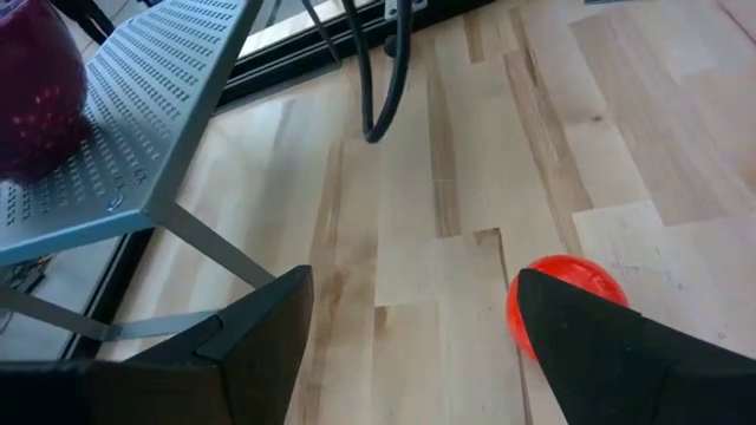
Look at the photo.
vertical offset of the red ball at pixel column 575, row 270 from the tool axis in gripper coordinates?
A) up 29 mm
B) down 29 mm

B)

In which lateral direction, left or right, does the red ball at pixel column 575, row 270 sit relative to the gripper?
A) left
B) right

B)

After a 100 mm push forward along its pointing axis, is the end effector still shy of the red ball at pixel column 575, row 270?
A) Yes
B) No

B)

